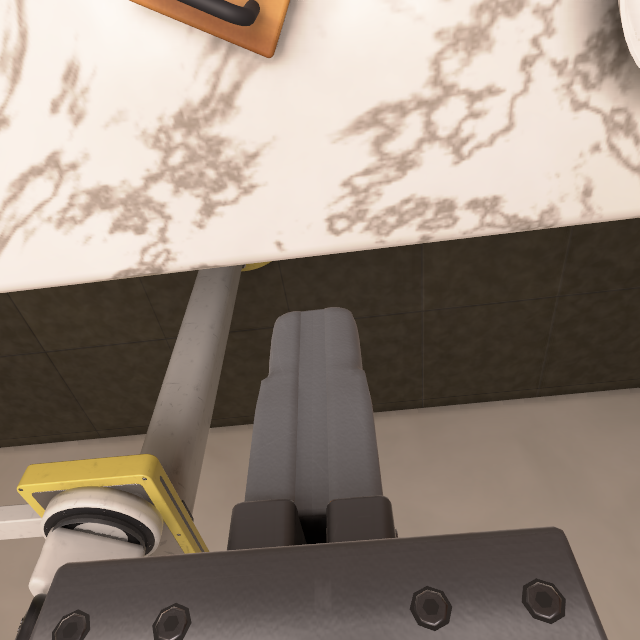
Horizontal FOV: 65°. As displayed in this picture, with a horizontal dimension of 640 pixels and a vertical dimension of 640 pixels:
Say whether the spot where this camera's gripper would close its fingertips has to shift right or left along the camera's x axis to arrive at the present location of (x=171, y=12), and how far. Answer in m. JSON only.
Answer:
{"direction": "left", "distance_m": 0.099}

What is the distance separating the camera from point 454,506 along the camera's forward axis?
1.684 metres

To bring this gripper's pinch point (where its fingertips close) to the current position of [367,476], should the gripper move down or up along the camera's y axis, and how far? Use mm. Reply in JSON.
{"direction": "down", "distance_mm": 23}

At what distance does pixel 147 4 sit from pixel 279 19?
3.45 inches

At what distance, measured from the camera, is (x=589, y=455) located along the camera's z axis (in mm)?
1764

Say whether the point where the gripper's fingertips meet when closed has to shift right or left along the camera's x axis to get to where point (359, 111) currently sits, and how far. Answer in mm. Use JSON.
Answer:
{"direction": "right", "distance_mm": 32}

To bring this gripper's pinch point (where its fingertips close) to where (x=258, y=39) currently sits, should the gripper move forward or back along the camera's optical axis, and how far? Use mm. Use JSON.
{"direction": "forward", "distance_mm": 217}

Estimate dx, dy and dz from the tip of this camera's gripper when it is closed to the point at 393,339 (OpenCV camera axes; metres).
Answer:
(0.263, 0.066, 1.660)

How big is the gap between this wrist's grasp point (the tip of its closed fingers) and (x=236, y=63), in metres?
0.320

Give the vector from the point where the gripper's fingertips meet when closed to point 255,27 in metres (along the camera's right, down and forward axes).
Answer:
(-0.043, -0.203, 0.212)

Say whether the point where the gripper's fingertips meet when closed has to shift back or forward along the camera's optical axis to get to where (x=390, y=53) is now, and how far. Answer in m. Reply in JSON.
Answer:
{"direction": "forward", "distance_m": 0.243}

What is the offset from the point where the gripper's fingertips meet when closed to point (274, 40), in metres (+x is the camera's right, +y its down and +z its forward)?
(-0.031, -0.197, 0.218)

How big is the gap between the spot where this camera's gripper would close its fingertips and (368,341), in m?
1.676

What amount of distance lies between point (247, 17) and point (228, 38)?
0.051 metres

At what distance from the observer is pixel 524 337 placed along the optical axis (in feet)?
5.877

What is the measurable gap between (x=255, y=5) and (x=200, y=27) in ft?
0.148

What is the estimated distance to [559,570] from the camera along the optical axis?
2.38 inches

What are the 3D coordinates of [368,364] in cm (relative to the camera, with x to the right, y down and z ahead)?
(18.0, 16.5, 186.7)

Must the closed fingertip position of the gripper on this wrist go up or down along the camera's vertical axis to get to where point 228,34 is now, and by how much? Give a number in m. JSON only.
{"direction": "up", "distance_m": 0.200}

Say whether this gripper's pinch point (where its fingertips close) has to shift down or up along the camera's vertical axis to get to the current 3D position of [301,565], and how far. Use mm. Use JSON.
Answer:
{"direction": "down", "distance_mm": 28}
